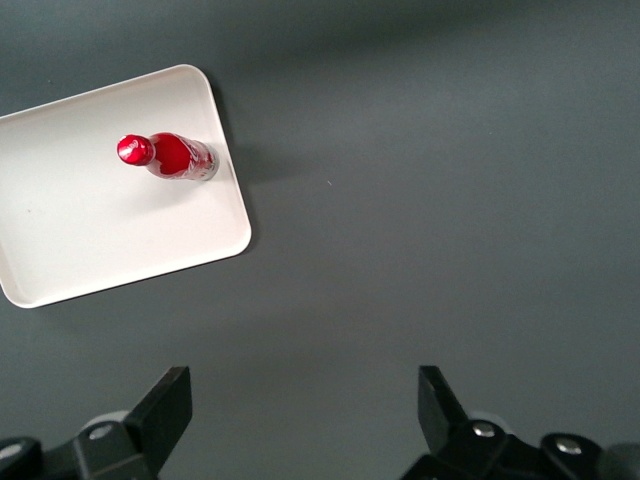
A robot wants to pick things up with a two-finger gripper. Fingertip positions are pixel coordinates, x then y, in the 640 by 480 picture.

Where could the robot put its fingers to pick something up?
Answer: [[150, 179], [159, 130]]

